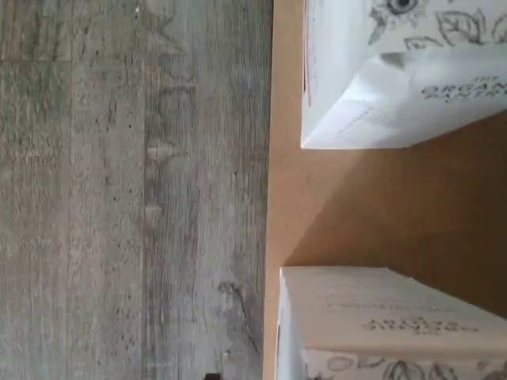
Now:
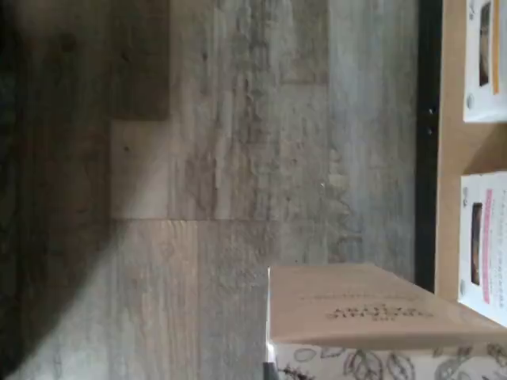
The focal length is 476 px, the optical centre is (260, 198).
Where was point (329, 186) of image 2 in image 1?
[147, 12]
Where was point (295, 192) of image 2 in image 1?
[97, 20]
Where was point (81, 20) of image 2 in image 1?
out of view
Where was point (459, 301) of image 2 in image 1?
[301, 145]
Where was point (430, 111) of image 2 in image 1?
out of view
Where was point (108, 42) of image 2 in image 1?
out of view
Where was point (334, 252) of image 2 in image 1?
[154, 109]
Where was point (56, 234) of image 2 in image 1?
out of view
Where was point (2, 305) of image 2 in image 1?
out of view
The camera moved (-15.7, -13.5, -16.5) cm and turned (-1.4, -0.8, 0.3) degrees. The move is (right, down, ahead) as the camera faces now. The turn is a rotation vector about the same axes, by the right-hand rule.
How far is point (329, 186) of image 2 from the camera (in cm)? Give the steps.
Same point in image 1: (147, 12)
Lens distortion: small
With the camera's turn undone = (147, 12) rotated by (1.4, 0.8, -0.3) degrees = (152, 0)
Parallax in y = 0 − 186 = -186 px
Pixels from centre = 0 − 198 = -198 px
Depth = (focal length × move down − pixels from centre × move ahead) ÷ parallax = (476 × (-13.5) − (-198) × (-16.5)) ÷ (-186) = (-6426 − 3267) ÷ (-186) = -9693 ÷ (-186) = 52.1 cm
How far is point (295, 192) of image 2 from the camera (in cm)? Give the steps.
Same point in image 1: (97, 20)
Lens distortion: small
With the camera's turn undone = (97, 20) rotated by (1.4, 0.8, -0.3) degrees = (102, 8)
Parallax in x = 102 − 295 = -193 px
Pixels from centre = 102 − 260 = -158 px
Depth = (focal length × move right − pixels from centre × move ahead) ÷ parallax = (476 × (-15.7) − (-158) × (-16.5)) ÷ (-193) = (-7473.2 − 2607) ÷ (-193) = -10080.2 ÷ (-193) = 52.2 cm
